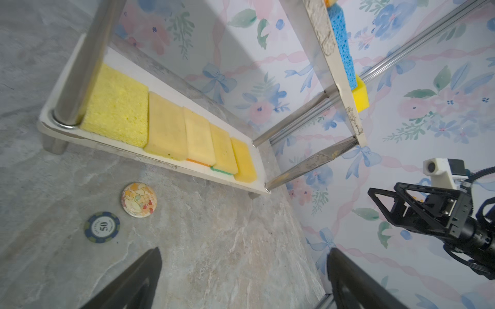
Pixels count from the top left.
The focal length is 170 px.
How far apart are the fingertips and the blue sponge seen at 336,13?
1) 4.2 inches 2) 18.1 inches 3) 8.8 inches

3

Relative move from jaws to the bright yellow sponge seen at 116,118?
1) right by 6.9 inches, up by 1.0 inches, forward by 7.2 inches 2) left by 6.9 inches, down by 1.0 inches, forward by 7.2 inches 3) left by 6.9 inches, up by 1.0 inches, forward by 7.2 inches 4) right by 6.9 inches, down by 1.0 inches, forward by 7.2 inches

3

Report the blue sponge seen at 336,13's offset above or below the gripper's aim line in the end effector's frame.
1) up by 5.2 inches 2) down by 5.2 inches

1

